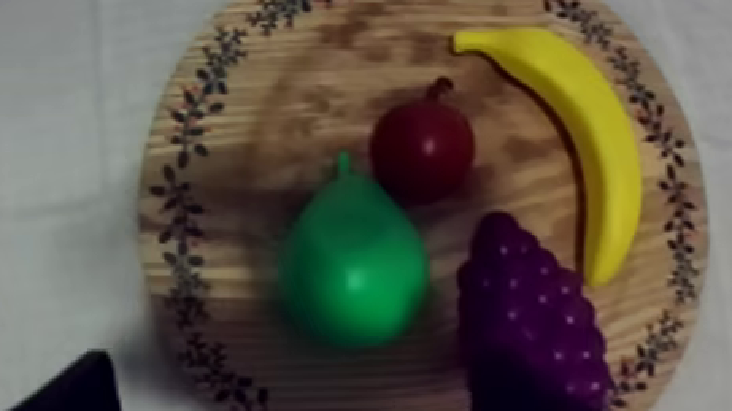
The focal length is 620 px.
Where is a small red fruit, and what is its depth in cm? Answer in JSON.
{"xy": [423, 134], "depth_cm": 26.1}
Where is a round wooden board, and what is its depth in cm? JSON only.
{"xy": [323, 46], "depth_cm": 30.1}
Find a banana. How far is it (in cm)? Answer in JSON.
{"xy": [534, 54], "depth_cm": 28.4}
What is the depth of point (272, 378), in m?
0.275
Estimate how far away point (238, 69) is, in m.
0.294
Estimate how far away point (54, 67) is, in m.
0.293
